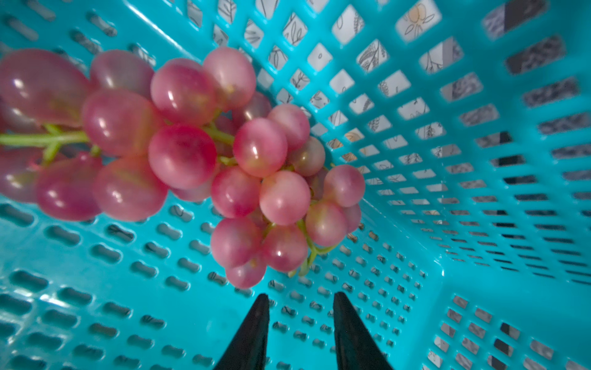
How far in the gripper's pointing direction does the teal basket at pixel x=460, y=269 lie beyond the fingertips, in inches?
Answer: 2.0
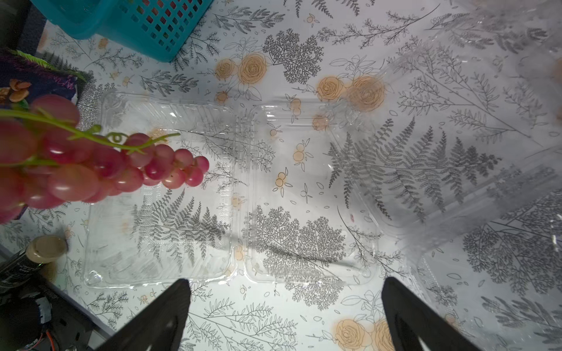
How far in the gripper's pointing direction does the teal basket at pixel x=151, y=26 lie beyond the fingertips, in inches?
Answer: 8.8
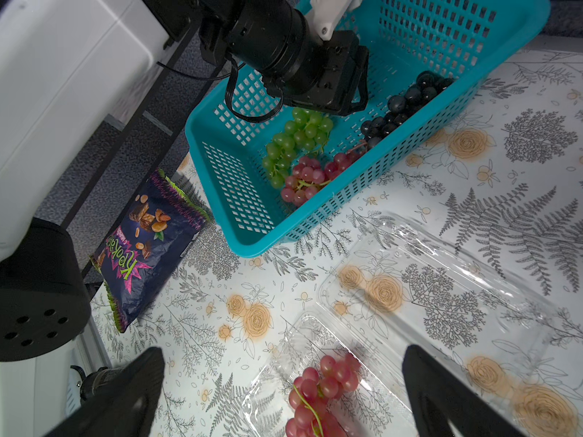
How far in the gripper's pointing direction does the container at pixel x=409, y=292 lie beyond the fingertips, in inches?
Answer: 5.9
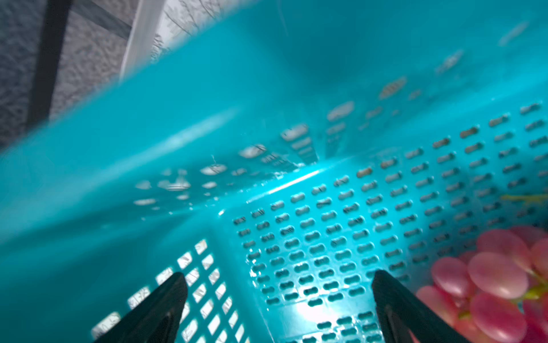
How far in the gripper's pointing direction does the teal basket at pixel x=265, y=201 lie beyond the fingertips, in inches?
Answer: 2.1
